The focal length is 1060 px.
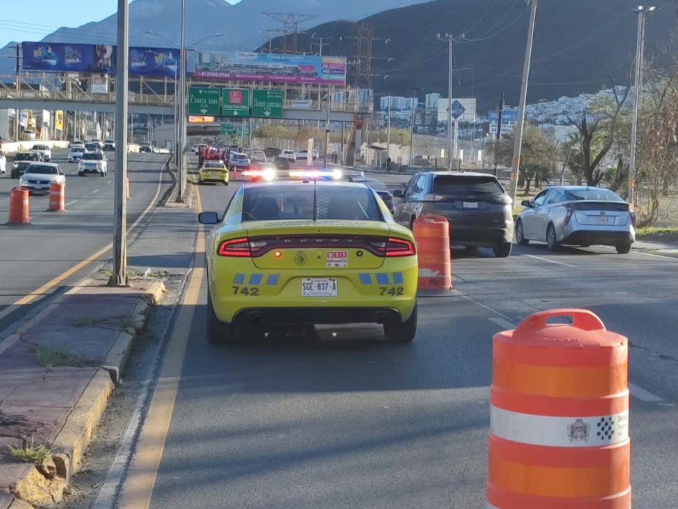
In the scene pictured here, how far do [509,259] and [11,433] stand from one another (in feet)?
50.9

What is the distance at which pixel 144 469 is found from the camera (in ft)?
19.8

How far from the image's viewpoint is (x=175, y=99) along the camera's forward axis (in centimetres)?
7453

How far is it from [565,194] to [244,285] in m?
15.8

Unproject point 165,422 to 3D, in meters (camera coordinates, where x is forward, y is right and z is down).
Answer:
(7.12, -1.18, 1.14)

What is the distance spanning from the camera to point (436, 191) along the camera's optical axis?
66.7ft

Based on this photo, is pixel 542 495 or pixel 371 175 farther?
pixel 371 175

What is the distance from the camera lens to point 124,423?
7.09m

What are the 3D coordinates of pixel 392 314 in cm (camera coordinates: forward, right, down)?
(963, 49, 54)

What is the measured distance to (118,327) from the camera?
10250 mm

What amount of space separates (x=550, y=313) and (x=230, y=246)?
5.49 meters

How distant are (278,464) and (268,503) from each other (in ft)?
2.40

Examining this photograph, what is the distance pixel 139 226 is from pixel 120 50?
1480 centimetres

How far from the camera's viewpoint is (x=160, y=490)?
223 inches

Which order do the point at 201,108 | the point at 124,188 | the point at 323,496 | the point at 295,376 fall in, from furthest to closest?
1. the point at 201,108
2. the point at 124,188
3. the point at 295,376
4. the point at 323,496

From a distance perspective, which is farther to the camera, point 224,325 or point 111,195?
point 111,195

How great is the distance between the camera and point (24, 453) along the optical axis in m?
5.60

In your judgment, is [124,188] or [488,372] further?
[124,188]

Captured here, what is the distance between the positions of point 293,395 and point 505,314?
16.9ft

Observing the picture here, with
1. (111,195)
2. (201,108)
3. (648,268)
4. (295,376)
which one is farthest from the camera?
(201,108)

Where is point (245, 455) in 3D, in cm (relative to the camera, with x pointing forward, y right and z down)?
(635, -56, 121)

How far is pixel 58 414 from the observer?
668 cm

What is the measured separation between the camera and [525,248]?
80.7ft
